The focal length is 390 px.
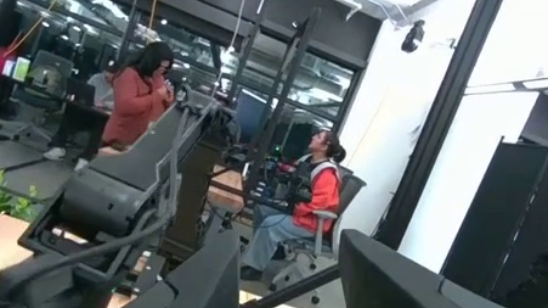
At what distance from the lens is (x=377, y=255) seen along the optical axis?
8.8cm

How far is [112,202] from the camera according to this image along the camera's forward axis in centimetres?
30.6

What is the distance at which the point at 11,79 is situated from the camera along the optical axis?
368.9 centimetres

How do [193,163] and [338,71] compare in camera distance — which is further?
[338,71]

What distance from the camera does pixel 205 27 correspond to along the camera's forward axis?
434.8 centimetres

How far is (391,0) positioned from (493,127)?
1635 millimetres

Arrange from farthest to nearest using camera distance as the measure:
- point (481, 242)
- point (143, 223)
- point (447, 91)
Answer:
point (481, 242) > point (447, 91) > point (143, 223)

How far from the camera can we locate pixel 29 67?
3741mm

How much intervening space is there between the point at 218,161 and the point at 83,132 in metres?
3.660

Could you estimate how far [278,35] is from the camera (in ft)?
14.435

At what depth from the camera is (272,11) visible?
443.9 cm

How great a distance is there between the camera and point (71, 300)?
274 millimetres

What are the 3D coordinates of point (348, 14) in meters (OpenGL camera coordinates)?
(0.815, 1.538, -4.505)

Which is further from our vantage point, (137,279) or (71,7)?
(71,7)

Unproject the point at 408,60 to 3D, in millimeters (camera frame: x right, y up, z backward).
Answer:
(1358, 938, -4107)

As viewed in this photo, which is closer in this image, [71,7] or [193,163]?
[193,163]

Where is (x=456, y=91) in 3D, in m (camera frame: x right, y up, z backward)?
(0.320, 0.108, -0.714)

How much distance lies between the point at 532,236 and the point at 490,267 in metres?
0.332

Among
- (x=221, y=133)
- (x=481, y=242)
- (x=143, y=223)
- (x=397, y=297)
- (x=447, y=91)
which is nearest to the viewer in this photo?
(x=397, y=297)

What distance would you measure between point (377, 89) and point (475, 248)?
6.705 ft

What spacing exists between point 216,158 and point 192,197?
0.290ft

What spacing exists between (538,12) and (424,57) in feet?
3.353

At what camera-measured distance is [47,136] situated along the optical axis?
12.380 ft
